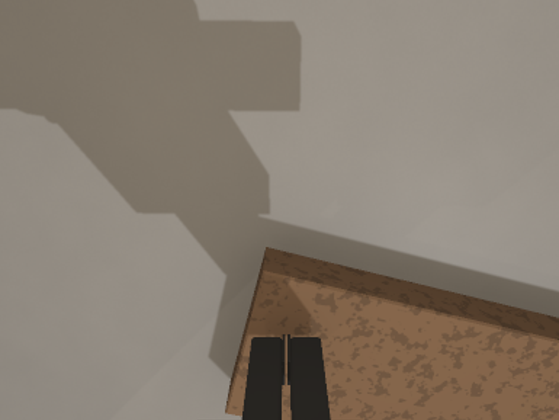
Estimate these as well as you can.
The left-right offset of the box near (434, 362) with respect to the end effector is 2.2 in to the right.
In the pointing direction, the distance still to close between the jaws and the box is 0.2 in.
To bring the jaws onto the box vertically in the wrist view, the gripper should travel 0.5 in down.
